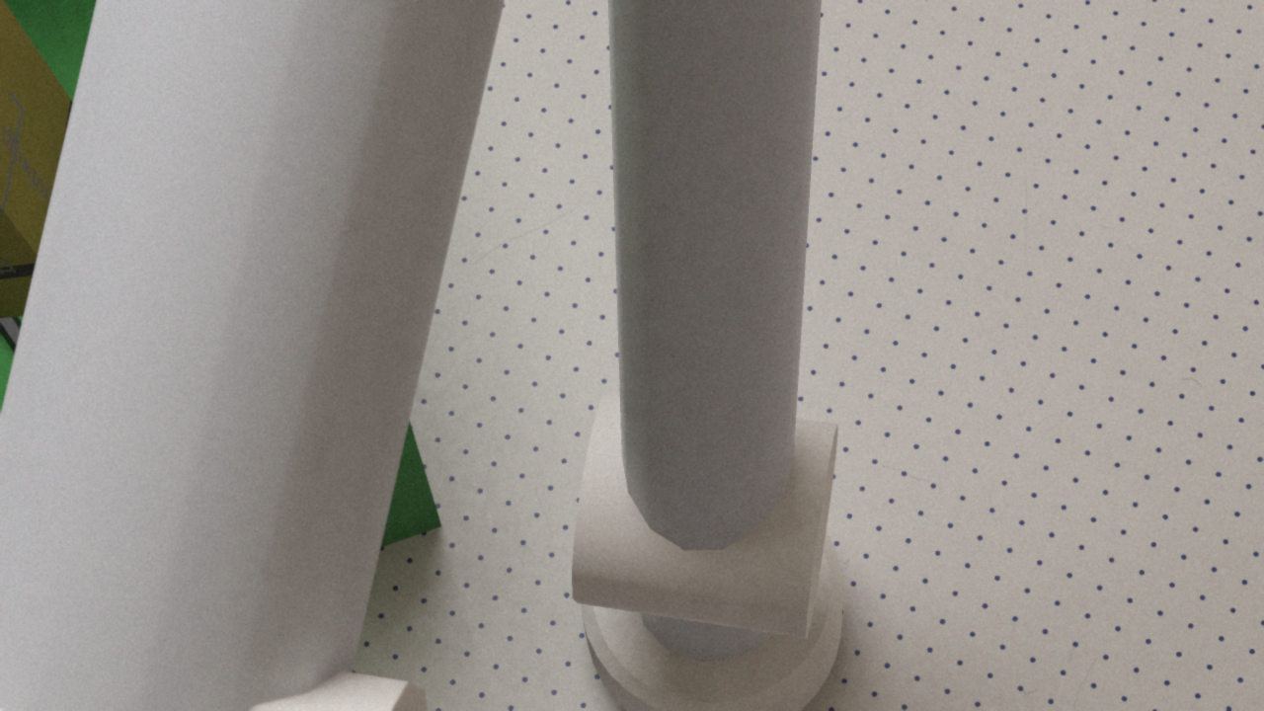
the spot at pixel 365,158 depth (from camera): 34.9 centimetres
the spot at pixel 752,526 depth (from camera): 84.6 centimetres
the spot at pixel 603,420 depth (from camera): 86.4 centimetres
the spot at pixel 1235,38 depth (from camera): 104.6 centimetres
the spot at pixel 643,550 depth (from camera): 85.4 centimetres
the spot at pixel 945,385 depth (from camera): 100.2 centimetres
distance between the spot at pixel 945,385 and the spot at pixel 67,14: 33.0 centimetres
